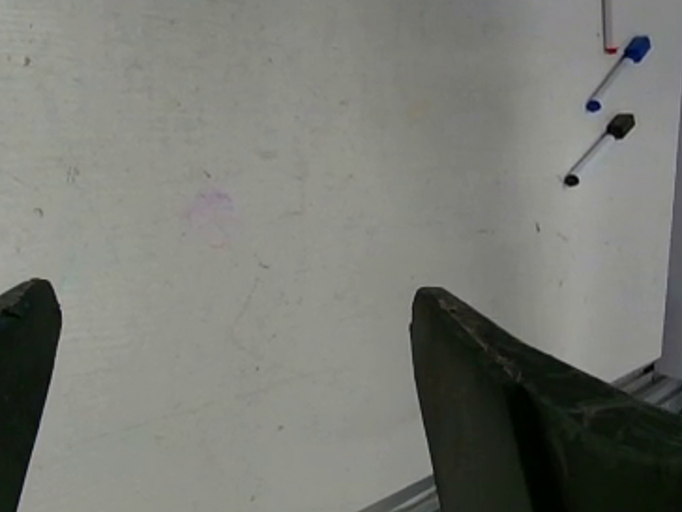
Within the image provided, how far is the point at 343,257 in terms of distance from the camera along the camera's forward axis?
0.400m

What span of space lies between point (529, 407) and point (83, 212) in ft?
0.752

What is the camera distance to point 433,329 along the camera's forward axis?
0.132 meters

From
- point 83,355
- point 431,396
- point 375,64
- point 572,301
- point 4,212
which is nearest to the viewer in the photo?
point 431,396

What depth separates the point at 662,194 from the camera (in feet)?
2.411

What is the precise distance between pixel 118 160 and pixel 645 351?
2.018 ft

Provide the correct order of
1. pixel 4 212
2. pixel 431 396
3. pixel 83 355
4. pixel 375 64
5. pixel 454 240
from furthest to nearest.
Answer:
pixel 454 240 > pixel 375 64 > pixel 83 355 > pixel 4 212 > pixel 431 396

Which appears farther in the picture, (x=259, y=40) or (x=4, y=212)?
(x=259, y=40)

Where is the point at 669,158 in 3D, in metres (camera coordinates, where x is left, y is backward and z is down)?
(-0.313, -0.736, -0.094)

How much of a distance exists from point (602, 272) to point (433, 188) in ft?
0.867

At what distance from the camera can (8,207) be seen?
0.256 meters

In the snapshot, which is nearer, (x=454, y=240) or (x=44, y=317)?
(x=44, y=317)

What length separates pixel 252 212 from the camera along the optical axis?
346mm

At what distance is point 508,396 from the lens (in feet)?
0.310

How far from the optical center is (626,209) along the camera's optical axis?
2.211ft

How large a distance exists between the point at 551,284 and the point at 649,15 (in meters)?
0.265

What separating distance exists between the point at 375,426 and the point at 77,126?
256mm

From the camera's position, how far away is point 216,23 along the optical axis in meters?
0.315

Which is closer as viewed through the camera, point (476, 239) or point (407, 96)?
point (407, 96)

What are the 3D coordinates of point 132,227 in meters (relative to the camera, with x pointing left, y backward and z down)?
(0.087, -0.297, -0.012)

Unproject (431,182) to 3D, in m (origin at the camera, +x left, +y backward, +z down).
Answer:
(-0.054, -0.451, -0.044)

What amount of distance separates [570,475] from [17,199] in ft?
0.767

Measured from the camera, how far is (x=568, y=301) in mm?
613
